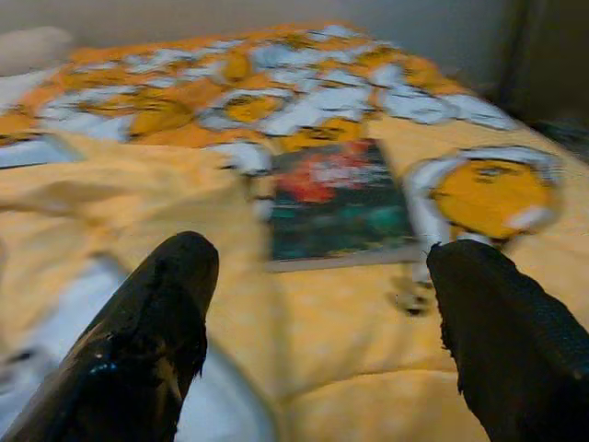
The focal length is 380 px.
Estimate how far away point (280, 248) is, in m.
0.34
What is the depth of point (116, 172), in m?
0.35
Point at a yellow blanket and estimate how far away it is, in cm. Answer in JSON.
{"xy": [328, 341], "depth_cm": 27.1}
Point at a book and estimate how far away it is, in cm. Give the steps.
Location: (340, 215)
Edge pixels: (272, 210), (404, 198)
Apparent span = sqrt((404 - 272)**2 + (210 - 198)**2) = 133 px
True span ~ 13.1 cm
Distance = focal length * true span / apparent span = 380 * 13.1 / 133 = 37.4 cm
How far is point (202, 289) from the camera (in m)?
0.09
